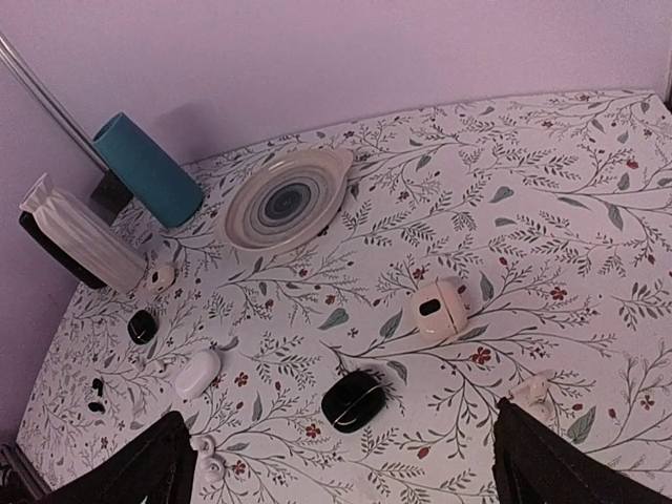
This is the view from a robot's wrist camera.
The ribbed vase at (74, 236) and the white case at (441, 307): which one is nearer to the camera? white case
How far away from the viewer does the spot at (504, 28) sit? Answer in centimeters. 38
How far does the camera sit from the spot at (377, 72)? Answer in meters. 0.49
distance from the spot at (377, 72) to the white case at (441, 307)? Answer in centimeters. 37
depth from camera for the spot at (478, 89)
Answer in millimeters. 464
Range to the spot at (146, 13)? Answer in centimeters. 44
